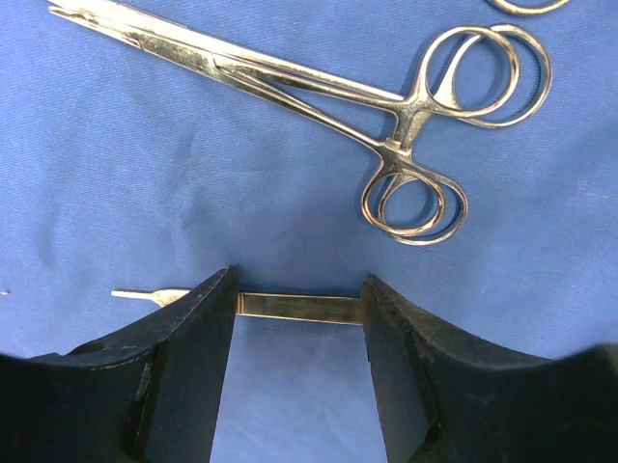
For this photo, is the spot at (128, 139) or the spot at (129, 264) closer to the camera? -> spot at (128, 139)
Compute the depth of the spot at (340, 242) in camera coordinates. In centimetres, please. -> 13.9
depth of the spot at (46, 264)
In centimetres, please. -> 14.9
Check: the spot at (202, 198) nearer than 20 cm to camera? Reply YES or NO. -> YES
